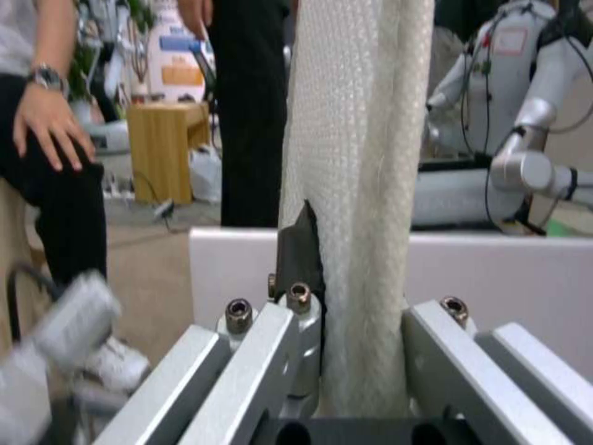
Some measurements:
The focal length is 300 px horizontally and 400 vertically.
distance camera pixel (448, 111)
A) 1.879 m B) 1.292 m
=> B) 1.292 m
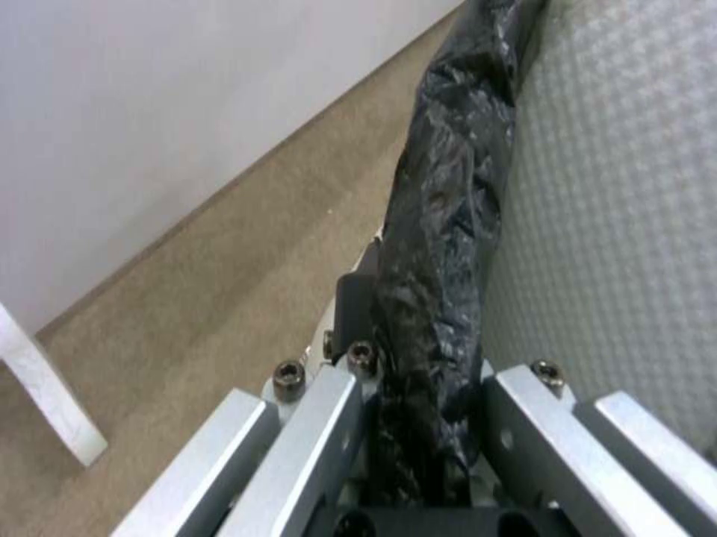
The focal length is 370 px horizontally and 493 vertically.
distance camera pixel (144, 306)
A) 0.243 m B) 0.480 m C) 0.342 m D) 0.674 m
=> B) 0.480 m
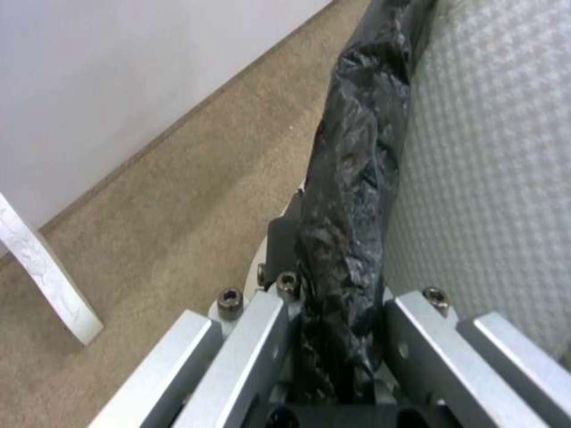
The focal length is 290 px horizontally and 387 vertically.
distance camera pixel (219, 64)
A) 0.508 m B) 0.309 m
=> A) 0.508 m
